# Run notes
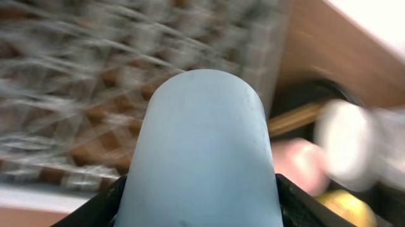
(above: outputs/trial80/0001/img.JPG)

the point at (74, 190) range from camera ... 24.5 cm
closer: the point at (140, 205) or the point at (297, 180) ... the point at (140, 205)
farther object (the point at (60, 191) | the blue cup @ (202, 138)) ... the point at (60, 191)
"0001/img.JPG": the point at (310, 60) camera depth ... 46.9 cm
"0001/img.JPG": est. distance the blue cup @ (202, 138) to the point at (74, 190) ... 24.3 cm
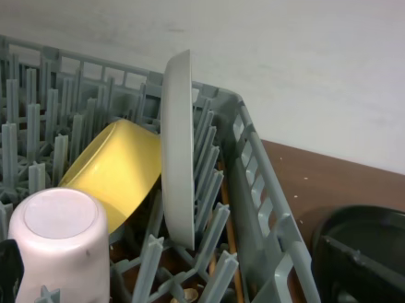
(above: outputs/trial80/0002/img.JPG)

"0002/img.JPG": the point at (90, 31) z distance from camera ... 54.5 cm
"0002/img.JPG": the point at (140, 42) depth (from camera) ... 55.7 cm
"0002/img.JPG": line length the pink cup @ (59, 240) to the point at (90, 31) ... 49.0 cm
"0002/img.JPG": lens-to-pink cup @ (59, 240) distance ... 16.3 cm
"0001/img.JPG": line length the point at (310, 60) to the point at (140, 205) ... 50.7 cm
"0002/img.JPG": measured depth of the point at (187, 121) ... 20.5 cm
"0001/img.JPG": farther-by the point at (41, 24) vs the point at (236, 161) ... 17.9 cm
